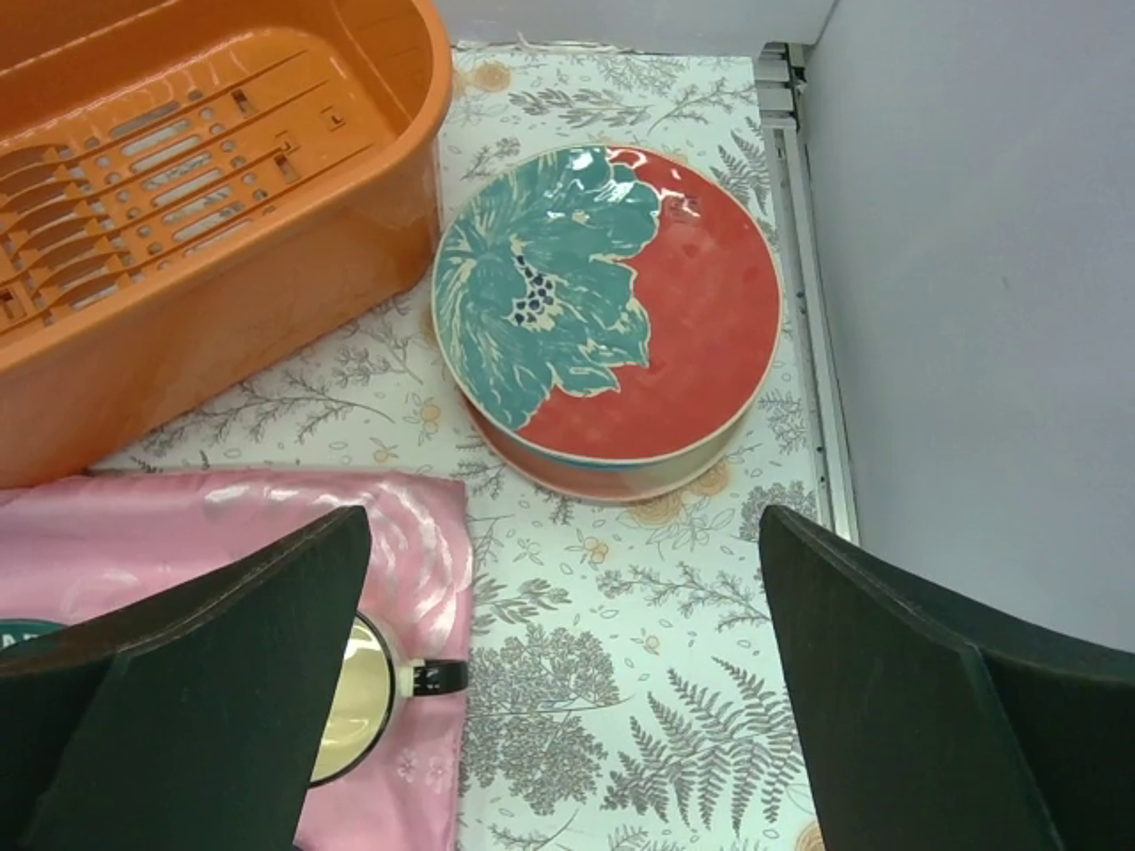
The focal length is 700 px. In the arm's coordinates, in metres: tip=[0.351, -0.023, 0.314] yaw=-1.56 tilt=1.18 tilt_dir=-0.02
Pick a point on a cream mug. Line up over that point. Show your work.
Cream mug: pixel (380, 681)
Where the gripper would land: (532, 609)
Gap right in the picture ≈ -0.074 m
Gap up in the picture ≈ -0.040 m
Picture right, in the arm's axes = (cos(yaw), sin(yaw)) = (cos(-1.56), sin(-1.56)) = (0.011, -1.000)
Picture up, in the arm's axes = (-sin(yaw), cos(yaw)) = (1.000, 0.011)
Move = gap right · picture right + gap up · picture up = -0.074 · (0.011, -1.000) + (-0.040) · (1.000, 0.011) = (-0.041, 0.074) m
New position = tip + move = (0.351, -0.023) + (-0.041, 0.074) = (0.310, 0.051) m
Distance to move = √((-0.041)² + 0.074²) = 0.085 m
Lined up before the move (within 0.02 m)? 0.085 ≥ 0.02, so no
